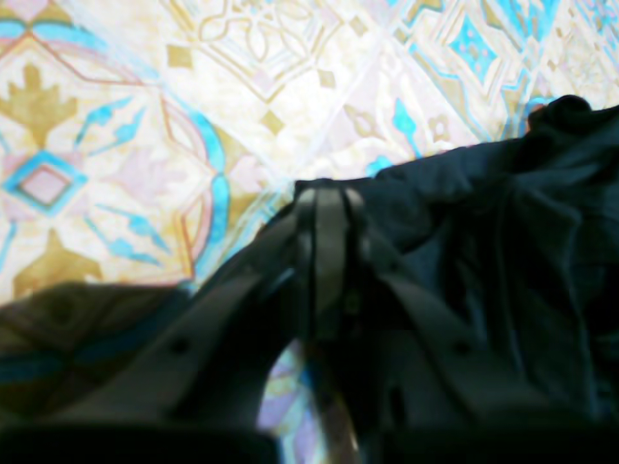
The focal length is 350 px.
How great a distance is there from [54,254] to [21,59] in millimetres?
54

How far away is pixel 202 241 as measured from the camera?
0.366ft

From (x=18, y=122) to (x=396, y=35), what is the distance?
0.465 ft

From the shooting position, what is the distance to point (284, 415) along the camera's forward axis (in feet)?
0.376

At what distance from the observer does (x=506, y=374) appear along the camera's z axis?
0.187 ft

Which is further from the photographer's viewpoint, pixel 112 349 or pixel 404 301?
pixel 112 349

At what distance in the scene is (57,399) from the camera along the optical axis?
0.308ft

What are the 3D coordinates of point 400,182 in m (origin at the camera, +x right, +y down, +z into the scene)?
(0.035, -0.019, 0.133)

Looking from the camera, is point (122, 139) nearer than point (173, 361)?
No

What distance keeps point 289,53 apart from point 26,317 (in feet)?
0.379

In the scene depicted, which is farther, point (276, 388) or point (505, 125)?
point (505, 125)

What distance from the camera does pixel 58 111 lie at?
3.97 inches

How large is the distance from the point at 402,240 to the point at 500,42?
14.6 centimetres

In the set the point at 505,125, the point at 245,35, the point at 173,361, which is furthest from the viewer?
the point at 505,125

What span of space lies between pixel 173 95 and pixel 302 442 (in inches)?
4.72

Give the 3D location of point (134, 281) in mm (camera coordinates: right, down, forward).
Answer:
(-50, 14, 103)

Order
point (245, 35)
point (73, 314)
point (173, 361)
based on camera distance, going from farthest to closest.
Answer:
point (245, 35), point (73, 314), point (173, 361)

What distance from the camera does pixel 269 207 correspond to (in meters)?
0.121

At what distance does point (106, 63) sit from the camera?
0.349ft

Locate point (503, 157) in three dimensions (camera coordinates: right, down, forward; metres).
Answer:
(0.094, -0.036, 0.165)

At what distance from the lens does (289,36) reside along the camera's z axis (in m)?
0.130

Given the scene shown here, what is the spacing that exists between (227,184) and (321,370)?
0.069 metres

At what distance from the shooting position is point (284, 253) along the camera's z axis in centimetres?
8.9
